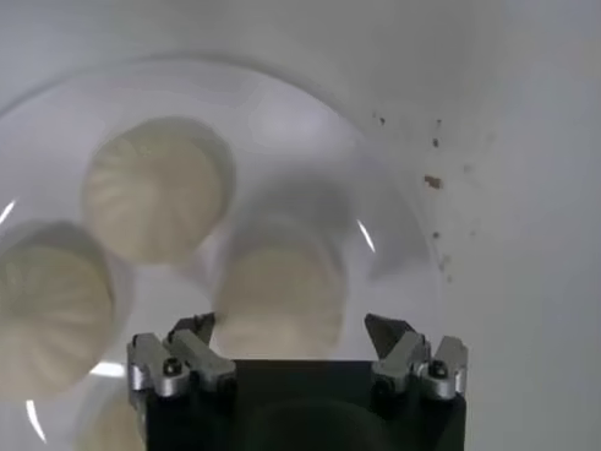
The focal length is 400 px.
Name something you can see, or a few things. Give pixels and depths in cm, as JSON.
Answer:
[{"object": "plate", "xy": [280, 135], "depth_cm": 25.8}]

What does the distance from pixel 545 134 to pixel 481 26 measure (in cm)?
9.9

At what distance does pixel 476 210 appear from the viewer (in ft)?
1.011

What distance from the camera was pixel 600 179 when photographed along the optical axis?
337 mm

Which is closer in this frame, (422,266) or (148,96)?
(148,96)

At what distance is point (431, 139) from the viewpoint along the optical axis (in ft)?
1.002

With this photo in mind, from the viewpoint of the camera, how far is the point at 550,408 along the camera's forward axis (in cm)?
30.5

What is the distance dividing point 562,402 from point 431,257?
15.7 centimetres

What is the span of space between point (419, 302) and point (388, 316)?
0.023m

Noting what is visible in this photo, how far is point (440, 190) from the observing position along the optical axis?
303 mm

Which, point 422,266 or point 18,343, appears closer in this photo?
point 18,343

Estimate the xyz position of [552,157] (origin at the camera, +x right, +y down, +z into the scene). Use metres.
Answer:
(0.198, -0.054, 0.329)

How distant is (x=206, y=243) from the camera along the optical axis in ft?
0.830

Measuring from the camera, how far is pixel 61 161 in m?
0.225

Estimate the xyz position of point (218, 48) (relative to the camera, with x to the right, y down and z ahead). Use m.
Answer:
(-0.057, -0.122, 0.273)

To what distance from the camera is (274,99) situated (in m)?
0.252

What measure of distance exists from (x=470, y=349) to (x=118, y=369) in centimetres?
24.0

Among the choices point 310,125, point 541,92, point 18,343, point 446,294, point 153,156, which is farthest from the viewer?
point 541,92
